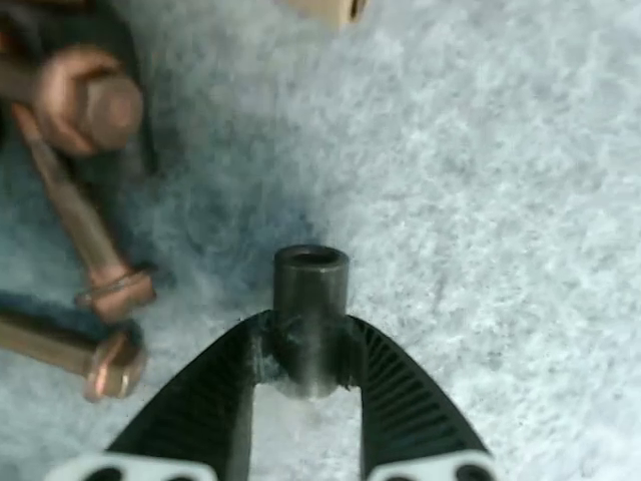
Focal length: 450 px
the spot at <505, 224> to the short black sleeve seen at <310, 306> depth separation ... 2 cm.
d(the spot at <469, 186>, the short black sleeve seen at <310, 306>) ... 5 cm.
true distance the spot at <400, 197> to the spot at <143, 70> ... 7 cm.
the spot at <469, 186> observed depth ... 12 cm.
measured depth of the spot at <395, 283> ... 13 cm.
